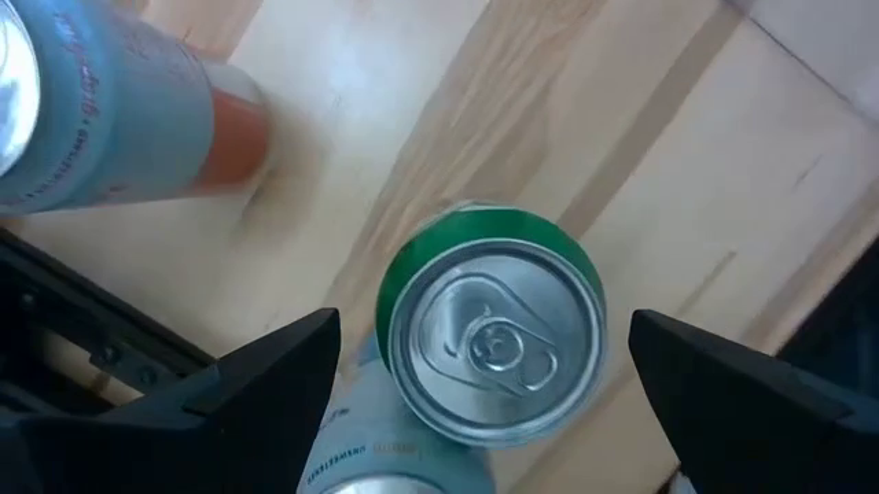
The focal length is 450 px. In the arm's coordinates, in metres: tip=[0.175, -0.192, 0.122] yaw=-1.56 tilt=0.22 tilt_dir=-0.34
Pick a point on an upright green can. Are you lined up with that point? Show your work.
Upright green can: at (496, 336)
Where the gripper would land: (484, 327)
Error right in the picture ≈ 0.003 m
Error up in the picture ≈ -0.002 m
Picture right, in the arm's axes = (cos(yaw), sin(yaw)) = (cos(-1.56), sin(-1.56)) = (0.011, -1.000)
Picture up, in the arm's axes = (-sin(yaw), cos(yaw)) = (1.000, 0.011)
Move = error right × picture right + error up × picture up = 0.003 × (0.011, -1.000) + (-0.002) × (1.000, 0.011) = (-0.002, -0.003) m
Goal = tip + move = (0.175, -0.192) + (-0.002, -0.003) = (0.173, -0.195) m
Distance to move = √((-0.002)² + (-0.003)²) = 0.004 m
Lined up (within 0.02 m)? 0.004 < 0.02, so yes
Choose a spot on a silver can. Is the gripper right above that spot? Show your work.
Silver can: at (360, 460)
Where the gripper would land: (484, 327)
Error right in the picture ≈ -0.032 m
Error up in the picture ≈ -0.038 m
Picture right, in the arm's axes = (cos(yaw), sin(yaw)) = (cos(-1.56), sin(-1.56)) = (0.011, -1.000)
Picture up, in the arm's axes = (-sin(yaw), cos(yaw)) = (1.000, 0.011)
Move = error right × picture right + error up × picture up = -0.032 × (0.011, -1.000) + (-0.038) × (1.000, 0.011) = (-0.038, 0.032) m
Goal = tip + move = (0.175, -0.192) + (-0.038, 0.032) = (0.137, -0.160) m
Distance to move = √((-0.038)² + 0.032²) = 0.050 m
Lined up (within 0.02 m)? 0.050 ≥ 0.02, so no
